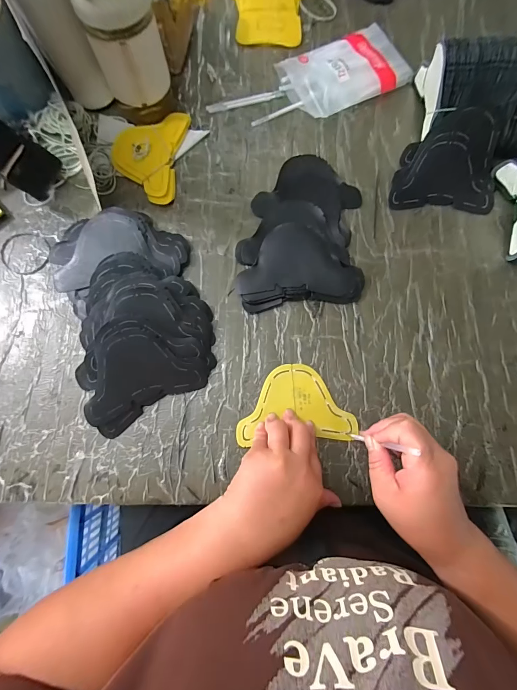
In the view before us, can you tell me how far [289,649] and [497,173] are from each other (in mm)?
565

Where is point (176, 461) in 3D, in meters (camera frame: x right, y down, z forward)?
(-0.092, 0.129, 0.348)

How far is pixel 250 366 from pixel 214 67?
44.2cm

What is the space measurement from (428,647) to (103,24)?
0.59 metres

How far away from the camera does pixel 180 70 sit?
1.509ft

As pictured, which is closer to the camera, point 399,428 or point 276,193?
point 399,428

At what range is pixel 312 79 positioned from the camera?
434 millimetres

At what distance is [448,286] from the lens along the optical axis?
39.5 cm

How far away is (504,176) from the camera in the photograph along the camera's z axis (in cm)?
41.3

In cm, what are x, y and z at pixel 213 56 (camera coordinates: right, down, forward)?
(-6.8, -43.3, 46.8)

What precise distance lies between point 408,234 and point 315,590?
1.324ft

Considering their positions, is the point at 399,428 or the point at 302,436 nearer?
the point at 399,428

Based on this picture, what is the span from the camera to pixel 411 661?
182 millimetres

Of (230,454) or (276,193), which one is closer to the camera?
(230,454)

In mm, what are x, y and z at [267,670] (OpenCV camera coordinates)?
(5, 188, 180)

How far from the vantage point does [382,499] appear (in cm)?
27.6

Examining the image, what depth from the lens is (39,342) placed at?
1.242 ft

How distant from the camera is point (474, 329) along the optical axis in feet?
1.26

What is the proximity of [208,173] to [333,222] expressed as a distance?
0.18 metres

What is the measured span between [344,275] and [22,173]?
408 millimetres

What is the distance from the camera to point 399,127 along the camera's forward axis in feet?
1.47

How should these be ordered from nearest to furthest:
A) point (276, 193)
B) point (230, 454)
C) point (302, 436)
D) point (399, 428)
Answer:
point (399, 428) < point (302, 436) < point (230, 454) < point (276, 193)

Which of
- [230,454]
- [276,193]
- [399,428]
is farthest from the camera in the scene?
[276,193]
